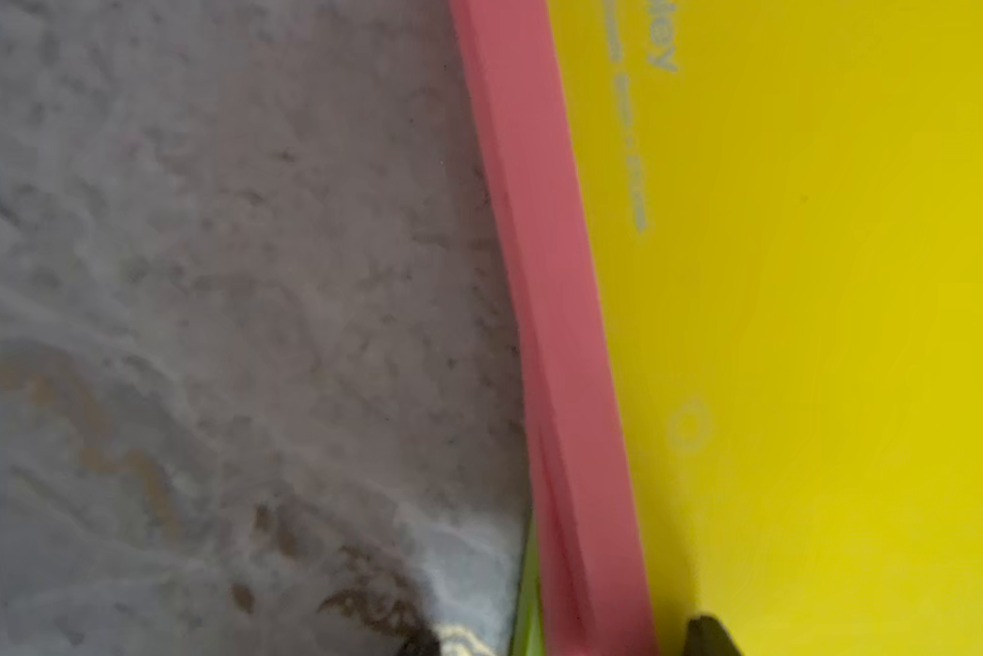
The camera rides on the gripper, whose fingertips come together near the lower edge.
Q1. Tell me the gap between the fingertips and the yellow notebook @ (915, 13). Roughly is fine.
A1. 0.10 meters

